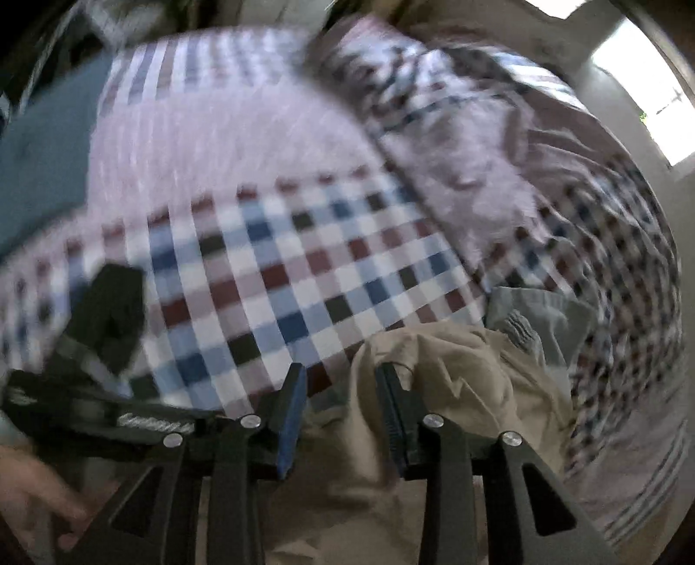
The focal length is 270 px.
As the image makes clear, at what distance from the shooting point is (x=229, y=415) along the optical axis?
189mm

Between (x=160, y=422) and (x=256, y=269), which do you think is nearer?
(x=160, y=422)

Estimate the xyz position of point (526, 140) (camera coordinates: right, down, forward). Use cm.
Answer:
(33.5, -29.5, 33.5)

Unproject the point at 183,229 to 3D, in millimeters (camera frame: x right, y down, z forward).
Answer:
(-147, -68, 210)

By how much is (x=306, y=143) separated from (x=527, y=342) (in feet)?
1.227

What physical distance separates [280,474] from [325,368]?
17.0 centimetres

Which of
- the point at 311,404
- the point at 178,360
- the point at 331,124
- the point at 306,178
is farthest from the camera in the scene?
the point at 331,124

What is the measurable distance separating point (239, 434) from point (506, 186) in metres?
0.433

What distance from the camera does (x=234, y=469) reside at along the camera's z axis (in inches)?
2.15

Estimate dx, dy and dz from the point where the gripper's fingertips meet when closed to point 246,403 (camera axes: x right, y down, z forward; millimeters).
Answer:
(-80, 46, 69)

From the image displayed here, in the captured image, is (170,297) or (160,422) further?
(170,297)

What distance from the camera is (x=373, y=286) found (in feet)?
0.903

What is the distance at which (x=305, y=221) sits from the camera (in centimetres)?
26.6

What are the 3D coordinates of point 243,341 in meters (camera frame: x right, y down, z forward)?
(-0.082, 0.032, 0.211)

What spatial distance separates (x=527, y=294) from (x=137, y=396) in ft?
1.511

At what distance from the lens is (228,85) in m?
0.281

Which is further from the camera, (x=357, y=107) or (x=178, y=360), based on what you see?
(x=357, y=107)

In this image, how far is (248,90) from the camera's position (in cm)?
29.3

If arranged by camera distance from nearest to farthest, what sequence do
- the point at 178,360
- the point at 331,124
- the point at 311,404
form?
the point at 178,360 < the point at 311,404 < the point at 331,124

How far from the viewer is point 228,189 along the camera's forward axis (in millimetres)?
241

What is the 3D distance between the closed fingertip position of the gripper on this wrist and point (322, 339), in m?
0.112

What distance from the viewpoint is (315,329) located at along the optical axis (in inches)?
9.41

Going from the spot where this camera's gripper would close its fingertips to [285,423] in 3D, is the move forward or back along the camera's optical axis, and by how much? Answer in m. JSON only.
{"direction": "back", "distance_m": 0.049}

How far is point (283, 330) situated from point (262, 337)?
0.020 m

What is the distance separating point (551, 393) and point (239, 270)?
361 millimetres

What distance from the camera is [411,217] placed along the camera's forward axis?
317mm

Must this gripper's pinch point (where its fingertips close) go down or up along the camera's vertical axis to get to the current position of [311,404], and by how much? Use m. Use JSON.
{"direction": "down", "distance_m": 0.051}
